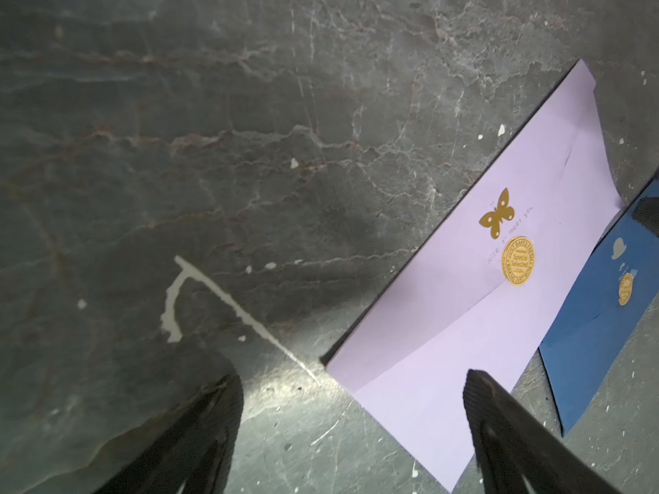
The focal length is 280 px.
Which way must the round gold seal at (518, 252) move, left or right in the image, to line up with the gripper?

left

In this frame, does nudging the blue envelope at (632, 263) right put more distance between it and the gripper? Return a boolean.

true

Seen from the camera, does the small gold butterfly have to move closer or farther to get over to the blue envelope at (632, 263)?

farther

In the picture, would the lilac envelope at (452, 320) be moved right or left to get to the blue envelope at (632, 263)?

right

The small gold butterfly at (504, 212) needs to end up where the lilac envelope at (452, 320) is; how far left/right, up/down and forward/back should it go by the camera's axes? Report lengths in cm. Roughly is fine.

3 to the left, 5 down and 1 back

